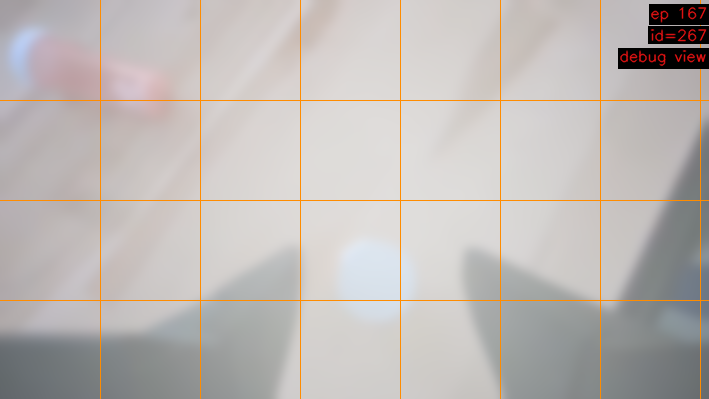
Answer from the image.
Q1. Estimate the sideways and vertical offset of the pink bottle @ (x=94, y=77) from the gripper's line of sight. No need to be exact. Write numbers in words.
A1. Left by fourteen centimetres / up by five centimetres.

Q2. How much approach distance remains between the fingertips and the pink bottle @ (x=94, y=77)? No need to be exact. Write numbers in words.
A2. Nine centimetres.

